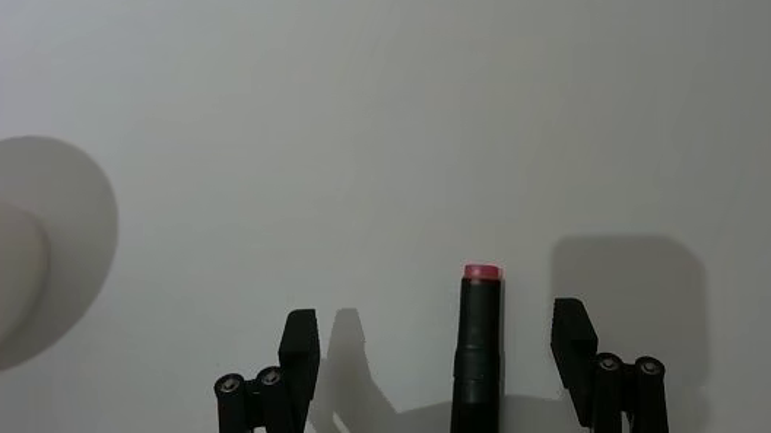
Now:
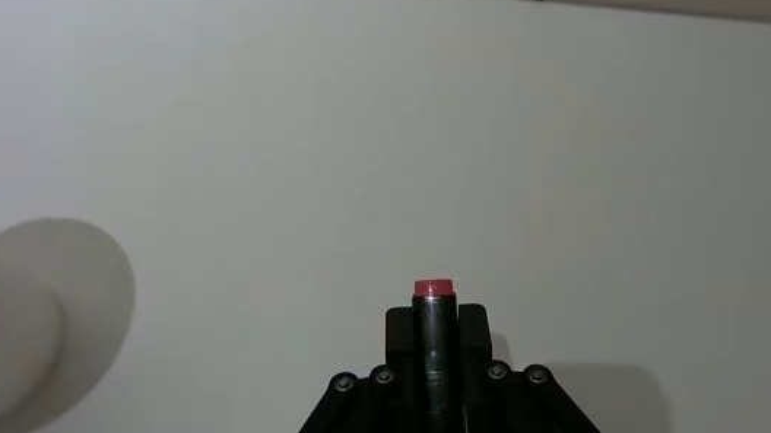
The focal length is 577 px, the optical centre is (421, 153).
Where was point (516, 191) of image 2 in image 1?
[527, 61]
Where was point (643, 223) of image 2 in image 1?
[674, 84]
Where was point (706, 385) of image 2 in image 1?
[750, 254]
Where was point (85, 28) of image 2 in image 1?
out of view
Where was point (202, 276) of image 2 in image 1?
[188, 186]
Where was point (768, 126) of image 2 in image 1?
out of view
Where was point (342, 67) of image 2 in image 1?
out of view
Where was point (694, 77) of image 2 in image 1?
out of view
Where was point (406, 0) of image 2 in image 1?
out of view
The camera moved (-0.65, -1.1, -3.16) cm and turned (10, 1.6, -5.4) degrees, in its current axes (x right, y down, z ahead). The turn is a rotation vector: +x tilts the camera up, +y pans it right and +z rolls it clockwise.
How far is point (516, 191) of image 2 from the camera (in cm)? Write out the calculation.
In image 1: (527, 61)
Lens distortion: small
With the camera's turn undone = (527, 61) rotated by (-10, -1.6, 5.4) degrees = (513, 172)
Disparity in y = 172 − 191 = -19 px
Pixels from centre = 172 − 153 = 19 px
Depth = (focal length × move down − pixels from centre × move ahead) ÷ disparity = (577 × (-1.1) − 19 × (-3.16)) ÷ (-19) = (-634.7 − (-60.04)) ÷ (-19) = -574.66 ÷ (-19) = 30.2 cm
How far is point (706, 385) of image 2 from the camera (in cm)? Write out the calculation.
In image 1: (750, 254)
Lens distortion: small
With the camera's turn undone = (750, 254) rotated by (-10, -1.6, 5.4) degrees = (729, 391)
Disparity in x = 729 − 706 = 23 px
Pixels from centre = 729 − 421 = 308 px
Depth = (focal length × move right − pixels from centre × move ahead) ÷ disparity = (577 × (-0.65) − 308 × (-3.16)) ÷ 23 = (-375.05 − (-973.28)) ÷ 23 = 598.23 ÷ 23 = 26.0 cm
